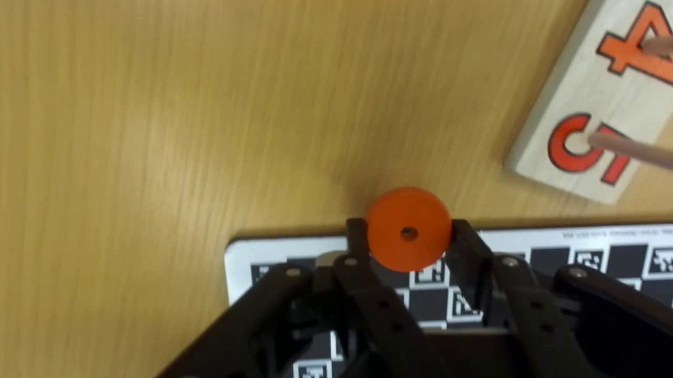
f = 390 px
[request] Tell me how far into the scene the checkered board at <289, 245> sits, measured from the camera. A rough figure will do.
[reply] 18cm
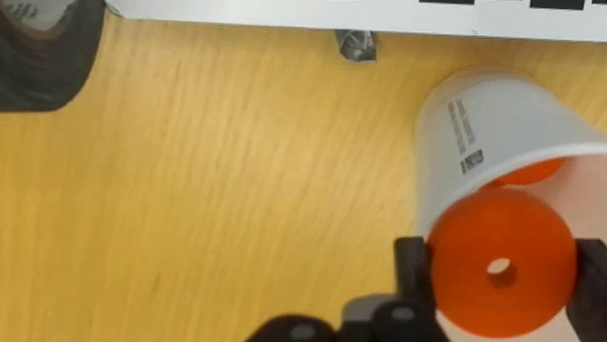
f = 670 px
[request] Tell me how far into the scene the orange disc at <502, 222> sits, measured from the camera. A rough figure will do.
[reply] 16cm
